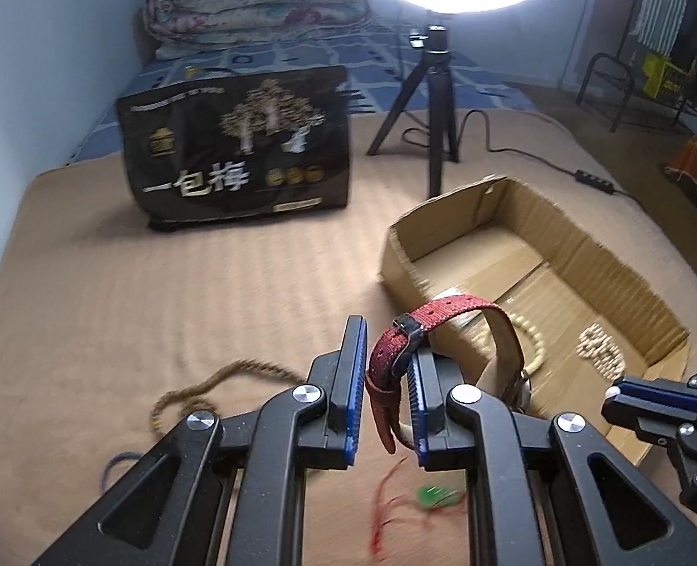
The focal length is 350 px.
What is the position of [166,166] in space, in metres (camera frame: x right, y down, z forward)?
(-0.183, -0.109, 0.294)

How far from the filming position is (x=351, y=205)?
1.219 feet

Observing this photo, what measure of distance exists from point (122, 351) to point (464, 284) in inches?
12.32

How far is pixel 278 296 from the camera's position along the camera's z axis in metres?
0.298

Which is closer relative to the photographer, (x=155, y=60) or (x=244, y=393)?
(x=244, y=393)

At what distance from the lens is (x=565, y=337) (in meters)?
0.264

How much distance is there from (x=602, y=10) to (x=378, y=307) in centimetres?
236.2

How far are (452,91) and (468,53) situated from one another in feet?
5.084

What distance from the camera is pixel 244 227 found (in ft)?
1.139

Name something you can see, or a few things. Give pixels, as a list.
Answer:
- watch [438, 334]

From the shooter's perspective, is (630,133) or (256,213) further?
(630,133)

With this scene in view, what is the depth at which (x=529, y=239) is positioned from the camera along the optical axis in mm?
324

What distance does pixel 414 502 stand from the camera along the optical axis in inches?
7.78

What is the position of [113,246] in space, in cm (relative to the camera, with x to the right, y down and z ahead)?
(-26.6, -3.2, 32.2)

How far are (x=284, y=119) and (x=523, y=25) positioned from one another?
6.116 ft

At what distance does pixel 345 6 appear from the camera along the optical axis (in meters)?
0.796

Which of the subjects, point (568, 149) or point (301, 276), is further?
point (568, 149)

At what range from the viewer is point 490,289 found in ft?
0.968
